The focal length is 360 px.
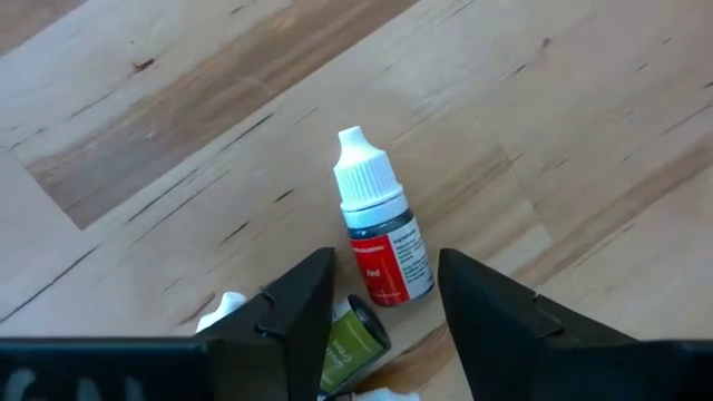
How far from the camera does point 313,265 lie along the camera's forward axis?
0.295 feet

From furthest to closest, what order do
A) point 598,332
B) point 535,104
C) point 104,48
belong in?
point 535,104
point 104,48
point 598,332

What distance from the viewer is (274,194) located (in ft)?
0.337

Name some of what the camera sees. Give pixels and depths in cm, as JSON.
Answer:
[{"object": "pale wooden table", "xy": [579, 133], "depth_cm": 11.5}, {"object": "green-labelled bottle", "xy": [351, 345], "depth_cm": 10.0}, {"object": "red label", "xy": [380, 270], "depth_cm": 9.3}]

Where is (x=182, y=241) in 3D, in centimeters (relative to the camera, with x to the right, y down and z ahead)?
(-5.0, 1.0, 10.1)

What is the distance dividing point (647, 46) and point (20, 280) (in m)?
0.196

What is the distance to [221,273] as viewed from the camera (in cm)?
10.4

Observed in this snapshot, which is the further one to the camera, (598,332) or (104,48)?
(104,48)

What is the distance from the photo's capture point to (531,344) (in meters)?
0.061

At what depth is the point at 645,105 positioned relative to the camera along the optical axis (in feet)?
0.383

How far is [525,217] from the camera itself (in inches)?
4.60

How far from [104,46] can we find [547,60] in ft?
0.403

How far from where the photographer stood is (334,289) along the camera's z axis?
0.362ft

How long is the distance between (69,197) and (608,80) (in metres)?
0.161

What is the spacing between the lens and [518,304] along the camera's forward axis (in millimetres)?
71

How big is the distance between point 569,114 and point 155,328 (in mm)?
141

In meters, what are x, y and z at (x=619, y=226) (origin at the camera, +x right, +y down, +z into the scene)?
(0.090, 0.008, 0.123)

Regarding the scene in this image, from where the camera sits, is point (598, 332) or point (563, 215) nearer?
point (598, 332)
